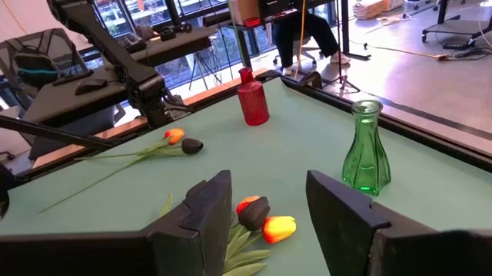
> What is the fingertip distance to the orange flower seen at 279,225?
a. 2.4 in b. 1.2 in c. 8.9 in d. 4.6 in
c.
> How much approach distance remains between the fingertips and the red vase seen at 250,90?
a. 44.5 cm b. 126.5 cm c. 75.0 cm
a.
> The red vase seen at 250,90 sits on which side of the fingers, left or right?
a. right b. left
b.
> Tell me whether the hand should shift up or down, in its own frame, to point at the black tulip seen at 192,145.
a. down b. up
a.
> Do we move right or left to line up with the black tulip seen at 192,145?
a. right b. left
b.
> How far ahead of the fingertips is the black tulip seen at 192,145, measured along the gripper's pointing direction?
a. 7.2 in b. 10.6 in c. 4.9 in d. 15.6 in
d.
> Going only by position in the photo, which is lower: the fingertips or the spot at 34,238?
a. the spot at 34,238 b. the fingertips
a.
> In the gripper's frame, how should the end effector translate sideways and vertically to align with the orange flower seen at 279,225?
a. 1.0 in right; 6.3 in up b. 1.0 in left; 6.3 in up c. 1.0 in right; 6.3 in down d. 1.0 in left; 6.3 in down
c.
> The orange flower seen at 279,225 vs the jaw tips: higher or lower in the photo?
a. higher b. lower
b.
